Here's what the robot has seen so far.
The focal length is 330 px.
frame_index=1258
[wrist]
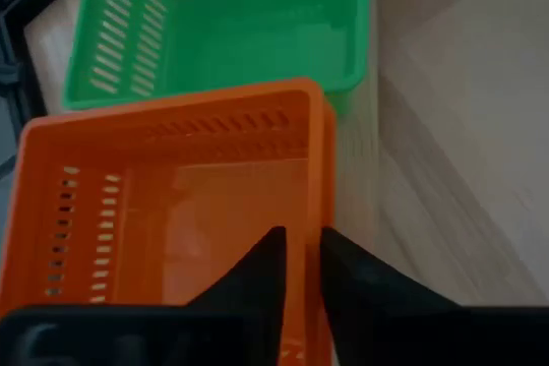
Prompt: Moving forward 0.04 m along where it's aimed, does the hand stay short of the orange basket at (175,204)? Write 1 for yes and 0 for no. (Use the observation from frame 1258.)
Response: 1

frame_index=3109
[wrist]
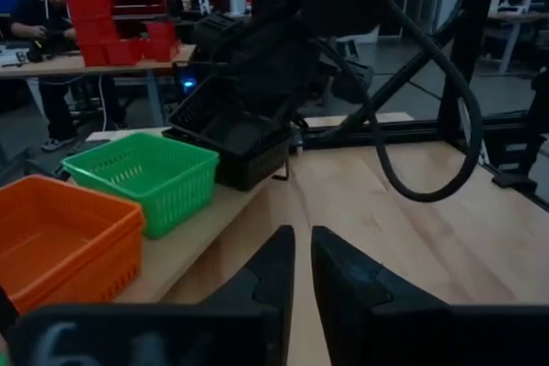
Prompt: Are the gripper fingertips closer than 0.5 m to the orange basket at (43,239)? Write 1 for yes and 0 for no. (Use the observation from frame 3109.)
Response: 1

